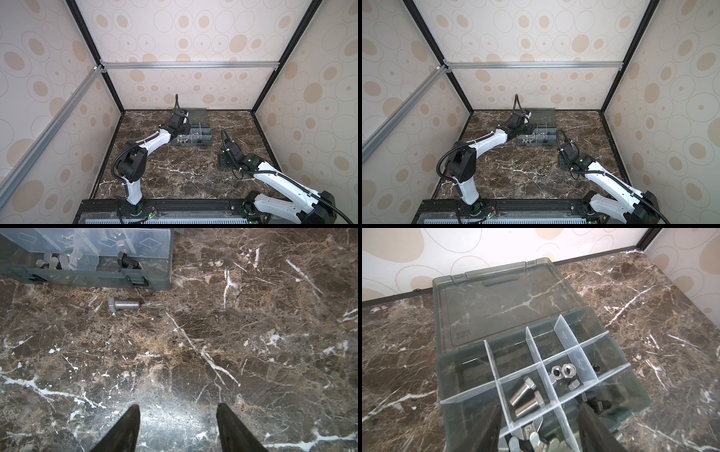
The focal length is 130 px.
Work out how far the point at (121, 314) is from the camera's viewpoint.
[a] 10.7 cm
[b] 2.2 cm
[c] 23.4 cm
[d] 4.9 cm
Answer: c
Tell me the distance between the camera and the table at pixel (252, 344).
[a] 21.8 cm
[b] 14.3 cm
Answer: a
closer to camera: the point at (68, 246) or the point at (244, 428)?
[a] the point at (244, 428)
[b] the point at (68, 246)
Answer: a
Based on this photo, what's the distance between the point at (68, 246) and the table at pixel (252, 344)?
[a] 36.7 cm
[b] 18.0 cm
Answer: a
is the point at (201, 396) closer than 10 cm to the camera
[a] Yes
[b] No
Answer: b
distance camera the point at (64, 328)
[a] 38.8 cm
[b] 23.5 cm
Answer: b
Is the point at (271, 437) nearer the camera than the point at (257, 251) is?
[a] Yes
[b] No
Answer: a
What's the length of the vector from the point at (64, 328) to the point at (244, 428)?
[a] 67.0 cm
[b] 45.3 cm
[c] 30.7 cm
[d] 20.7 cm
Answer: c
